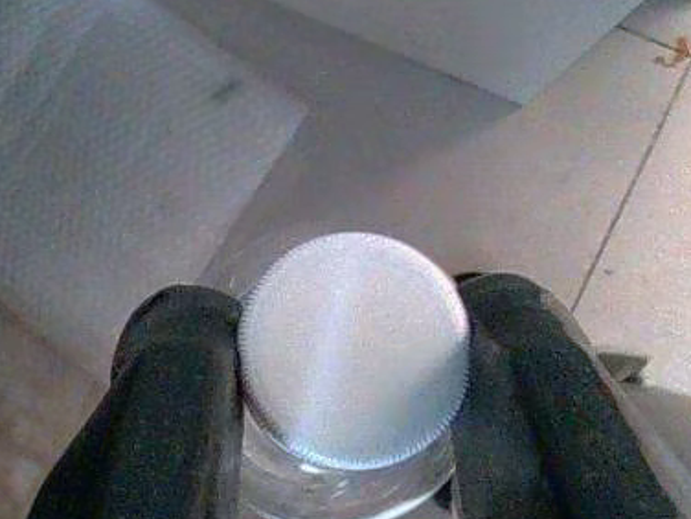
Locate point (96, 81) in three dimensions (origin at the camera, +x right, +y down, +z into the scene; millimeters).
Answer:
(-210, -148, 616)

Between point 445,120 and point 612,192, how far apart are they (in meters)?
0.146

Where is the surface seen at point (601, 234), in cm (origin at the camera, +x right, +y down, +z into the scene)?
(20.5, -1.9, 61.8)

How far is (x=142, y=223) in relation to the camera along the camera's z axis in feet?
2.022

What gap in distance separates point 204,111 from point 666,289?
0.401 metres

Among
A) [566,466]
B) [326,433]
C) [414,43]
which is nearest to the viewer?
[566,466]

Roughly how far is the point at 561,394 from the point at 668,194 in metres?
0.599

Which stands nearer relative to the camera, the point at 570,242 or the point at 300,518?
the point at 300,518

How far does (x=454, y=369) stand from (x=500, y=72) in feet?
1.644

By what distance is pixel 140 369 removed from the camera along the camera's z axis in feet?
0.252

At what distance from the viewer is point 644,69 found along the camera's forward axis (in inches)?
24.33

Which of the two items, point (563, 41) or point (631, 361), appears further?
point (631, 361)

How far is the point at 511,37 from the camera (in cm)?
47.6

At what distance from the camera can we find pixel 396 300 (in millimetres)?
89

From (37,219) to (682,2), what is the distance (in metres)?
0.558

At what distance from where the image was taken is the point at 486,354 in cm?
8.5

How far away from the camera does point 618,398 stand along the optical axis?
0.071m

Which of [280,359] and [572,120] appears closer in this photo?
[280,359]

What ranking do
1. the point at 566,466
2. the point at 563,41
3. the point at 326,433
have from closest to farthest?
the point at 566,466, the point at 326,433, the point at 563,41

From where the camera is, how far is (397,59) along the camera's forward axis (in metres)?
0.611

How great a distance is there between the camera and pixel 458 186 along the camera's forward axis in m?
0.615

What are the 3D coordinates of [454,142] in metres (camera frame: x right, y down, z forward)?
(0.087, -0.093, 0.614)

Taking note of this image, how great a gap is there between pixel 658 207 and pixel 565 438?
1.971 feet
